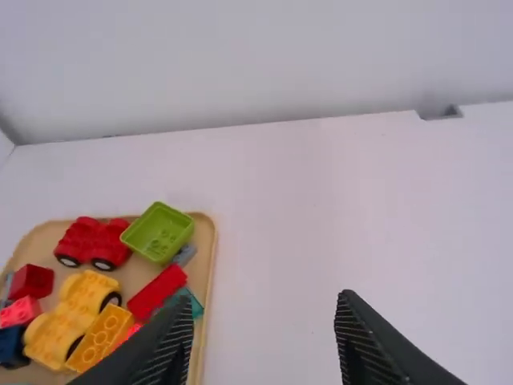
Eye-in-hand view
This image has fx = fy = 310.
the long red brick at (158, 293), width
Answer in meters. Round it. 0.02 m
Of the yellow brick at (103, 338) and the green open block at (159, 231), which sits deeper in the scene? The green open block
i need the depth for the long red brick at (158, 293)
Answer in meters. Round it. 0.32 m
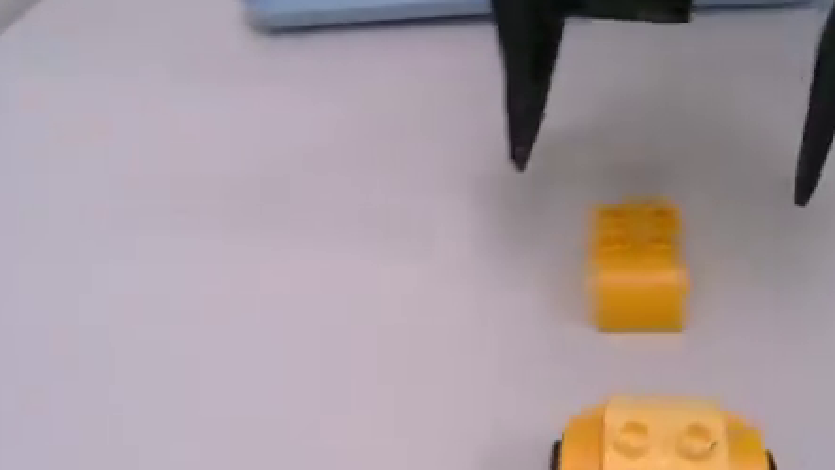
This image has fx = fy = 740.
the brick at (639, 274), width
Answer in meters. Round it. 0.03 m
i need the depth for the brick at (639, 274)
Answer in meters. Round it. 0.26 m
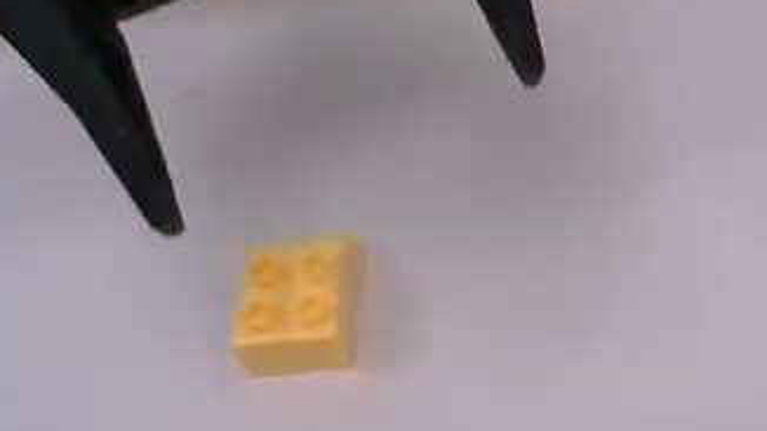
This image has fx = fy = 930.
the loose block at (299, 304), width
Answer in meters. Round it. 0.04 m
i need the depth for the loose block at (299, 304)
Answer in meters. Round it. 0.27 m
